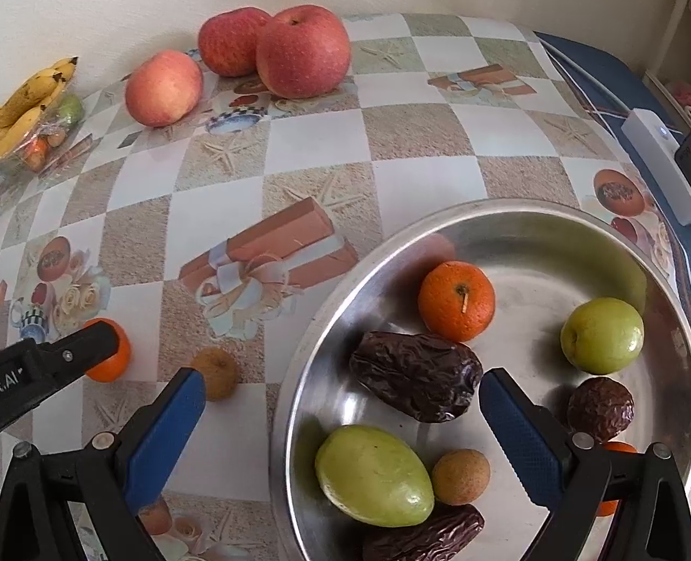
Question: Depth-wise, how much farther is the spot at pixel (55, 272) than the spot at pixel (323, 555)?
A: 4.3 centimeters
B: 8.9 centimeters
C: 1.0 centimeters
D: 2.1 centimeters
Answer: B

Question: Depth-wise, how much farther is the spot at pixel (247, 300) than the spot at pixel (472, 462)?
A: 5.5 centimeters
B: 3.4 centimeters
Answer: A

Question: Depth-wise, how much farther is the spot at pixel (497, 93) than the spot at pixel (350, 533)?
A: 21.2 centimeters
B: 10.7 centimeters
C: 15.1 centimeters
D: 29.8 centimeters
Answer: B

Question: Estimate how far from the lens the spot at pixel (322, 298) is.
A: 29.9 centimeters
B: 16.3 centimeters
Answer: B

